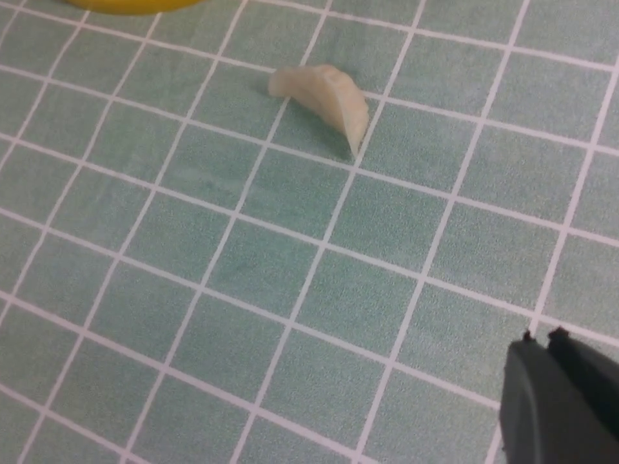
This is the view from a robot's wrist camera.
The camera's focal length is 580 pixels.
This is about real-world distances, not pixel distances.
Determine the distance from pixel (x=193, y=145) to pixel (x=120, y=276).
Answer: approx. 7.6 centimeters
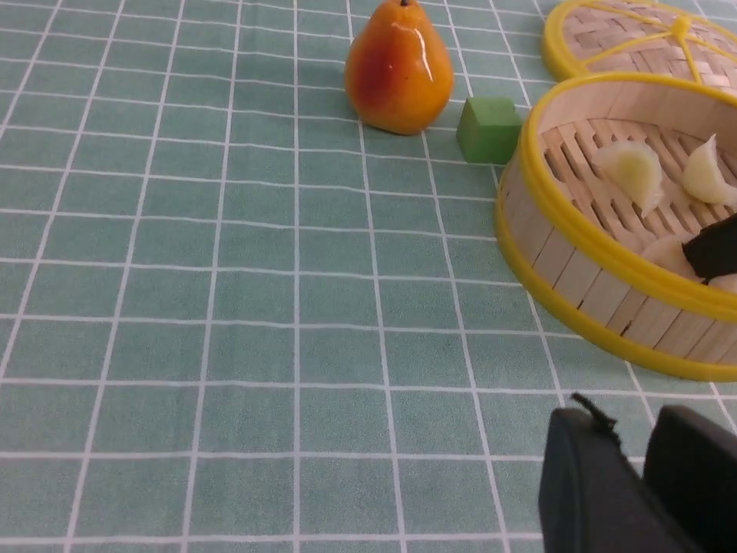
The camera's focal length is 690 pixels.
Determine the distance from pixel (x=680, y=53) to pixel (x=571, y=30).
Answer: approx. 9.9 centimeters
